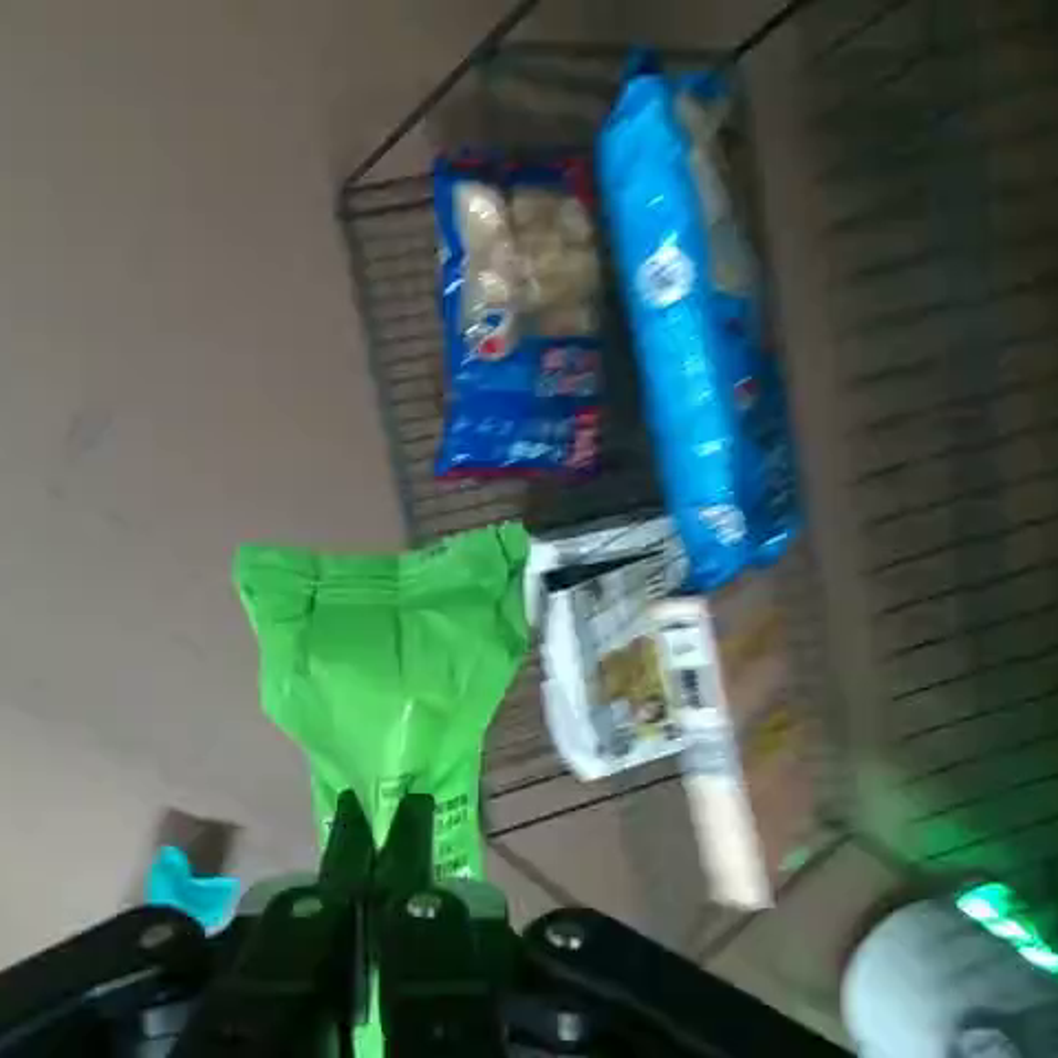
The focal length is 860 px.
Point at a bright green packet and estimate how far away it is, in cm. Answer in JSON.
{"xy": [393, 651], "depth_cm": 15.8}
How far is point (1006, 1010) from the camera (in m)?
0.56
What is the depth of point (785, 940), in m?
0.64
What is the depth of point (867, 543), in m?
0.61
